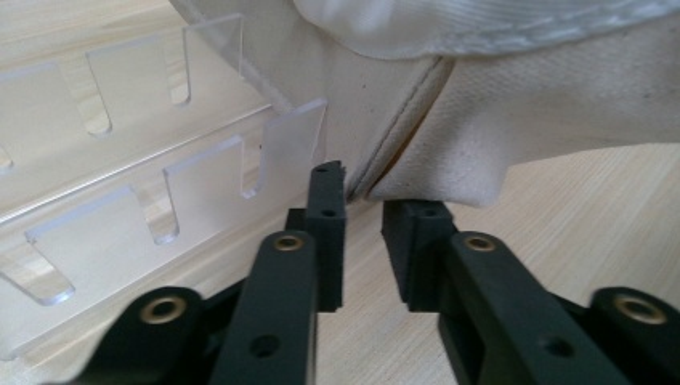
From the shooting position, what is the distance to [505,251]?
0.074 metres

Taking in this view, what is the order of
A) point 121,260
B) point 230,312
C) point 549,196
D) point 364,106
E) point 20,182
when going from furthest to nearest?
point 549,196, point 20,182, point 121,260, point 364,106, point 230,312

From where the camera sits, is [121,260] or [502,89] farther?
[121,260]

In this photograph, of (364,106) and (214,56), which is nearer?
(364,106)

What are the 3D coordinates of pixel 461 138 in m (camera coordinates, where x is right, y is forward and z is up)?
(0.029, 0.083, 0.013)

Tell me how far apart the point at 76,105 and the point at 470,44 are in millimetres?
158

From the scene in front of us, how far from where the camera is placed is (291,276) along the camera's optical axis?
0.214ft

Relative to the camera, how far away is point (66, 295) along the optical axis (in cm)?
12.7

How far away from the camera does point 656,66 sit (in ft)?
0.201

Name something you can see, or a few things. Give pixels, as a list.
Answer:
- clear acrylic rack (161, 175)

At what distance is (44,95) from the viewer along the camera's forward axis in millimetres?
135

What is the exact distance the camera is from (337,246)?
83 millimetres

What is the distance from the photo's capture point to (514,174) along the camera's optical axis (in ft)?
0.768

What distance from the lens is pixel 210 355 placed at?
0.198 feet

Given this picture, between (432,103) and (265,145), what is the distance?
0.228 feet

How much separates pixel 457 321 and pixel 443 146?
0.131 feet

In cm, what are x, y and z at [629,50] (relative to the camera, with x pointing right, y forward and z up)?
(5.1, 6.1, 2.5)

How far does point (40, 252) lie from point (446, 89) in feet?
0.395
